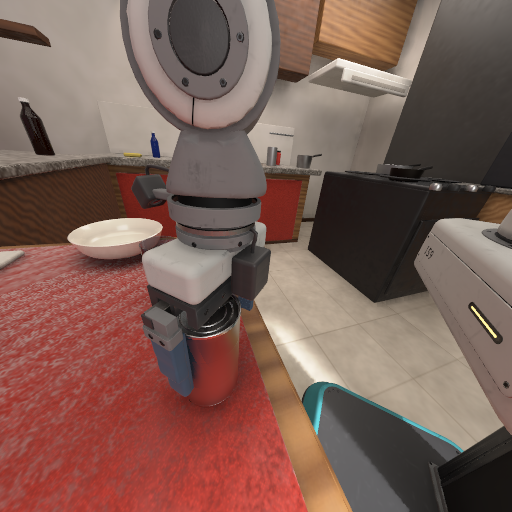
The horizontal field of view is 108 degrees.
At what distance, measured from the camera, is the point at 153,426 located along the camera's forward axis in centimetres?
17.9

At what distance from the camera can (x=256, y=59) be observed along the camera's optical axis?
0.083m

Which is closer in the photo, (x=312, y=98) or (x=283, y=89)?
(x=283, y=89)

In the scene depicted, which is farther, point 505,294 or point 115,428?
point 115,428

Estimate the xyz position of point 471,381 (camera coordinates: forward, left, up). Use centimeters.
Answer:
(99.9, -115.9, -67.5)

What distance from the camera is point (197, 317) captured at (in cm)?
12.3

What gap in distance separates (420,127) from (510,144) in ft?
2.742

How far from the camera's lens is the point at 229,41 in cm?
7.8

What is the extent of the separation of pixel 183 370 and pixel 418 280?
6.354 feet

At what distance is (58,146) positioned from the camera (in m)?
1.963

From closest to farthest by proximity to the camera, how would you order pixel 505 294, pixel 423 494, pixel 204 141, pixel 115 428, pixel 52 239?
pixel 204 141 → pixel 505 294 → pixel 115 428 → pixel 423 494 → pixel 52 239

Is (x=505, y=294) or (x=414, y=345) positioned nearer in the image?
(x=505, y=294)

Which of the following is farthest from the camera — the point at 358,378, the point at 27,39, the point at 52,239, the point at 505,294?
the point at 27,39

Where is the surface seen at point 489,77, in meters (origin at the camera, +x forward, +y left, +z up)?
(1.420, -1.785, 1.364)

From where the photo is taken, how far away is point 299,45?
1891mm

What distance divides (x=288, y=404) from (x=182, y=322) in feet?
0.511

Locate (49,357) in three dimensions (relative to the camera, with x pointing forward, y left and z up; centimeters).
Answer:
(22.9, 25.4, -12.5)

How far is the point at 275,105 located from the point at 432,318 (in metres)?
2.840

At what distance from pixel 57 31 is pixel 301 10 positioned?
7.267 feet

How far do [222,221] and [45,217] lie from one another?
1.070 metres

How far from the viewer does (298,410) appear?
204 millimetres

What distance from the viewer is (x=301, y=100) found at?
2.478 m

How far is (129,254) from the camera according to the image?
40.9 cm
